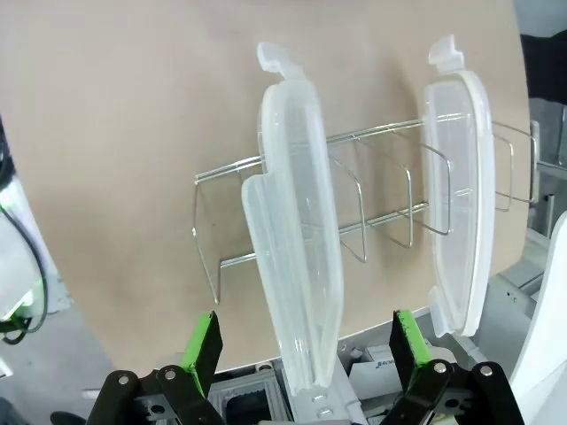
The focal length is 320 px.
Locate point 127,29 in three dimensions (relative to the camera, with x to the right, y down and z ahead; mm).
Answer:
(-135, -165, 220)

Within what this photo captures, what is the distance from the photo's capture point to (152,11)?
0.720 feet

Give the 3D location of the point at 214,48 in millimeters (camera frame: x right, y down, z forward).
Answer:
(-58, -146, 241)

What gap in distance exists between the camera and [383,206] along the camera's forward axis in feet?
1.045

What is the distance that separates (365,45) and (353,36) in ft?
0.048

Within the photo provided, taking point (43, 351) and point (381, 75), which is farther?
point (43, 351)

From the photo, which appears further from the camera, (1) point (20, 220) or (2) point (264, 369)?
(2) point (264, 369)

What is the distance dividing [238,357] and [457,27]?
452 mm

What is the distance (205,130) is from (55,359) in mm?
1704

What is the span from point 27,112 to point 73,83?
59 mm

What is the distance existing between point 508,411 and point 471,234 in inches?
4.79

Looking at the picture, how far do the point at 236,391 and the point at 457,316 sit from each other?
4.583 feet

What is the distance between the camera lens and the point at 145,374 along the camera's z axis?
0.343m

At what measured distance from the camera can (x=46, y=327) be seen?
3.930 feet

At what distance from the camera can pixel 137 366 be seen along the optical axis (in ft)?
1.108

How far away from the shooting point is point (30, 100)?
221mm

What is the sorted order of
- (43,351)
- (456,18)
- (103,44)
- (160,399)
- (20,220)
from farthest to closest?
(43,351), (20,220), (456,18), (103,44), (160,399)

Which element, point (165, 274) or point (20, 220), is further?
point (20, 220)

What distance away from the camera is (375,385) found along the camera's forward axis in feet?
5.059

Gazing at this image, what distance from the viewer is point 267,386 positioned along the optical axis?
4.382 feet

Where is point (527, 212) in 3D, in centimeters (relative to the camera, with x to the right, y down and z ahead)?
(35.3, -1.2, 36.7)

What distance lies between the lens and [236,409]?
50.62 inches

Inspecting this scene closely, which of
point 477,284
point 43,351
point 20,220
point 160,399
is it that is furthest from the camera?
point 43,351
